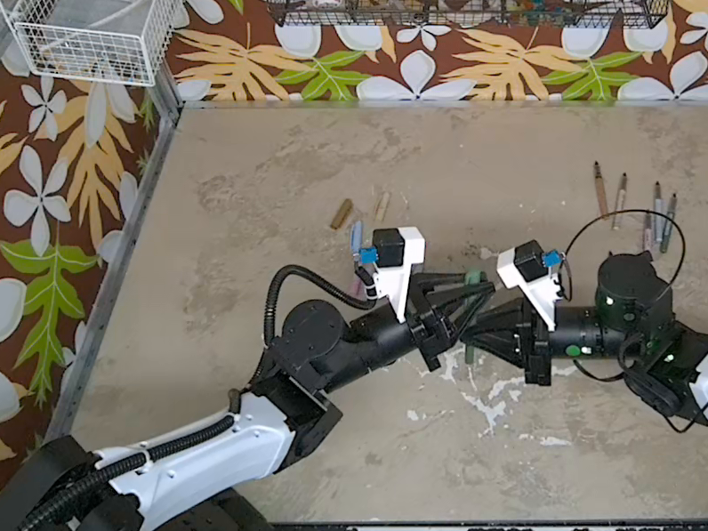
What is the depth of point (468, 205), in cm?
109.2
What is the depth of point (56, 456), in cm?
45.2
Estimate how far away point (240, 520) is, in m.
0.649
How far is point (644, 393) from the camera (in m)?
0.649
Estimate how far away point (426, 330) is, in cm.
64.6
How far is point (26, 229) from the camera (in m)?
0.846
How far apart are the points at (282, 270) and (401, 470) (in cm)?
36.6
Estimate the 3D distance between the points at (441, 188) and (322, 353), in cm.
54.8
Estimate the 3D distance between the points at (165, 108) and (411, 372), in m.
0.713
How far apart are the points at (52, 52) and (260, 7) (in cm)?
36.0
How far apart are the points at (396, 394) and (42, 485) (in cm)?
50.6
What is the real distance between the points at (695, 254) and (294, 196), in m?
0.656
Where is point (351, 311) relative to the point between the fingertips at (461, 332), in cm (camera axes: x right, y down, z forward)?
-11.7, -3.3, -4.6
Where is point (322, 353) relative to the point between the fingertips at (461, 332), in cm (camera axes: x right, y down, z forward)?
-12.7, -1.9, -15.2
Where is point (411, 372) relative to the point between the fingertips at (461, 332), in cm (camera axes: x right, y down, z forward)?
-6.6, 9.7, 16.6
